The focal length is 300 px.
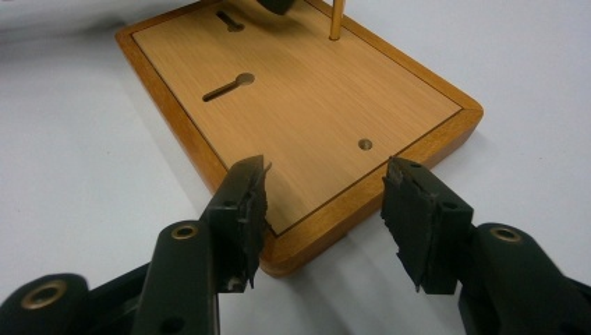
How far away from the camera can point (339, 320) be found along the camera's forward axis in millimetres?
110

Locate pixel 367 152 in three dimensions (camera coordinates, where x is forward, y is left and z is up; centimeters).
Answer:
(12.4, -3.0, 0.6)

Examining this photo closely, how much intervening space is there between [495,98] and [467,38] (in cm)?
5.8

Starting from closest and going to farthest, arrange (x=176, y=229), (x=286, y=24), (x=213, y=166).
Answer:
(x=176, y=229) → (x=213, y=166) → (x=286, y=24)

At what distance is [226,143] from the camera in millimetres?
127

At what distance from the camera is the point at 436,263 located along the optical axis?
7.1cm

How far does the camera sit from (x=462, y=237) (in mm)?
69

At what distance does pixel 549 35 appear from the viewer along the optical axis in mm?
199

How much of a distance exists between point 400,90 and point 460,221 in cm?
9.2

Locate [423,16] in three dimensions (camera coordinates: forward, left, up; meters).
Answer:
(0.218, -0.094, 0.110)

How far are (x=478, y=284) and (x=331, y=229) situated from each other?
51mm

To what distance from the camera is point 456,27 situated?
8.19 inches

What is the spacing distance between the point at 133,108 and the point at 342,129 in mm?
123

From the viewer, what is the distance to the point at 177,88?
151 millimetres

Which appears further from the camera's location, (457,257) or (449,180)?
(449,180)

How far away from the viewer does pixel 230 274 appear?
0.246 ft

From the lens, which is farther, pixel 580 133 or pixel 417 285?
pixel 580 133

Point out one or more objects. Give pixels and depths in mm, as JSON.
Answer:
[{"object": "pale grain panel", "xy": [307, 98], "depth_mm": 143}]
